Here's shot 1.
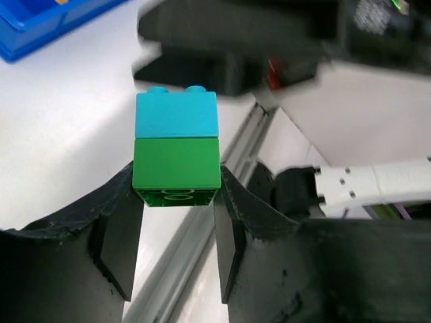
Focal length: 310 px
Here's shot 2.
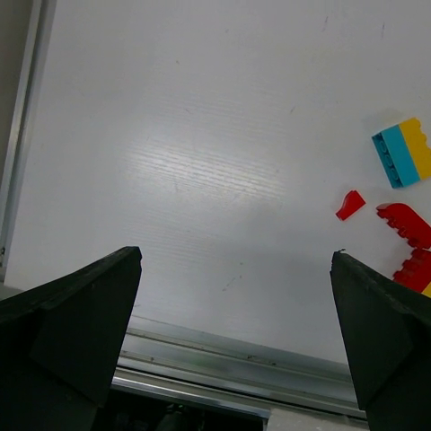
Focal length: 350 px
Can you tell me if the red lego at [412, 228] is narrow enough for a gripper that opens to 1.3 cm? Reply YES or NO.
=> NO
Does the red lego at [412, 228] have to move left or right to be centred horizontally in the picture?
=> Left
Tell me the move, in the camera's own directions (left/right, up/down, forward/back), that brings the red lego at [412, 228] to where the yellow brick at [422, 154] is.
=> Right 0.8 cm / up 7.7 cm / back 0.5 cm
